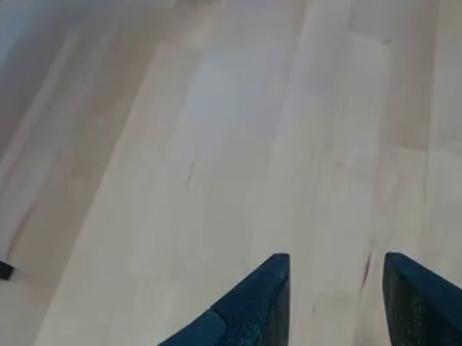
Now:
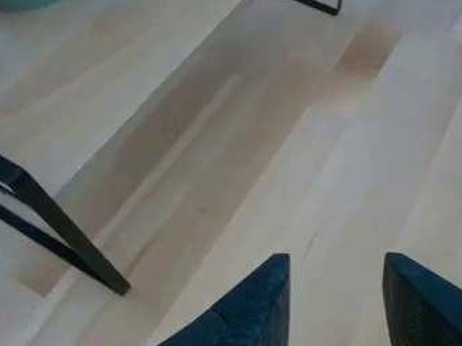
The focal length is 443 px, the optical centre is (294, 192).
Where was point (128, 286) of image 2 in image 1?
[12, 269]
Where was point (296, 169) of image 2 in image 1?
[159, 110]
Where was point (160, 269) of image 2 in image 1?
[41, 243]
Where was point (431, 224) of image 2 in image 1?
[302, 127]
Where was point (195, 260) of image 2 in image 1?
[76, 225]
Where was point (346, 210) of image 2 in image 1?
[218, 136]
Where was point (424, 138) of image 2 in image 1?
[280, 48]
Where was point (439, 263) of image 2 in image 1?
[316, 161]
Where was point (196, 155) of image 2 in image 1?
[52, 123]
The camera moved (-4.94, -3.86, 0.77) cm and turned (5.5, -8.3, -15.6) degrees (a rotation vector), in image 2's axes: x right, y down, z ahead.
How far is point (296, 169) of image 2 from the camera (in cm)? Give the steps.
In image 1: (159, 110)
Lens distortion: small
With the camera's turn undone = (159, 110) rotated by (-5.5, 8.3, 15.6) degrees = (247, 131)
Disparity in x = 247 - 296 = -49 px
Pixels from centre = 247 - 294 = -47 px
Depth = (focal length * move right - pixels from centre * move ahead) / disparity = (443 * (-4.94) - (-47) * 0.77) / (-49) = (-2188.42 - (-36.19)) / (-49) = -2152.23 / (-49) = 43.9 cm
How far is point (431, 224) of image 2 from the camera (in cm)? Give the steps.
In image 1: (302, 127)
Lens distortion: small
With the camera's turn undone = (302, 127) rotated by (-5.5, 8.3, 15.6) degrees = (377, 182)
Disparity in x = 377 - 431 = -54 px
Pixels from centre = 377 - 294 = 83 px
Depth = (focal length * move right - pixels from centre * move ahead) / disparity = (443 * (-4.94) - 83 * 0.77) / (-54) = (-2188.42 - 63.91) / (-54) = -2252.33 / (-54) = 41.7 cm
